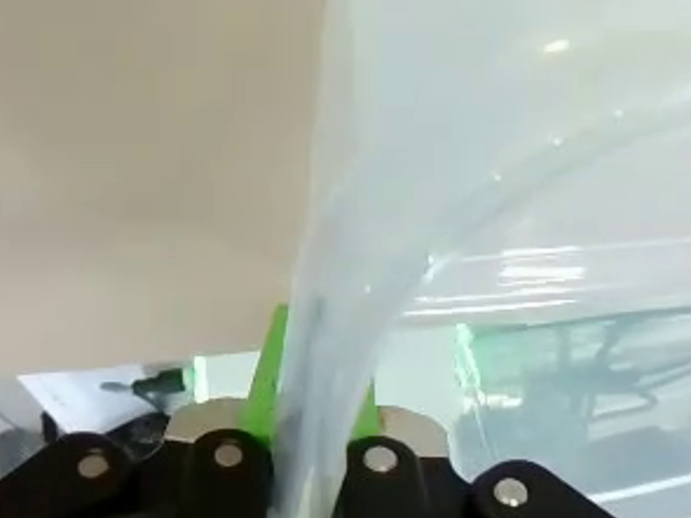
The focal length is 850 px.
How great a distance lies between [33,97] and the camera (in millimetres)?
186

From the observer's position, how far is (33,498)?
103 millimetres

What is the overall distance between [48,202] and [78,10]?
0.211 feet

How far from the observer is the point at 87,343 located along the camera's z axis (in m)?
0.273

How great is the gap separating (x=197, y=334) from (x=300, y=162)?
8.5cm

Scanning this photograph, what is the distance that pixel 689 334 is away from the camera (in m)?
0.274

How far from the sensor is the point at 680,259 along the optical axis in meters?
0.256

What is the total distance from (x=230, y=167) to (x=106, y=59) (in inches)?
1.83

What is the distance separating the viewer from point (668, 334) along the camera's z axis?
27.3cm

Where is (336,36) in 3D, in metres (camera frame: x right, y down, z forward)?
(-0.002, -0.047, 0.177)

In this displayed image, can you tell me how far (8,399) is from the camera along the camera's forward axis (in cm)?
204.4

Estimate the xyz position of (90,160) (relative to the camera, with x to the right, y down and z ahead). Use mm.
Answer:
(-64, -24, 206)

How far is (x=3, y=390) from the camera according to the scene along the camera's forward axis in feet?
6.577

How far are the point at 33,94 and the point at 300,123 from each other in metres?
0.065

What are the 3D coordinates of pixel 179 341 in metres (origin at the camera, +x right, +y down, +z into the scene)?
(-0.055, 0.028, 0.278)

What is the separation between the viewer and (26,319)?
0.259 metres
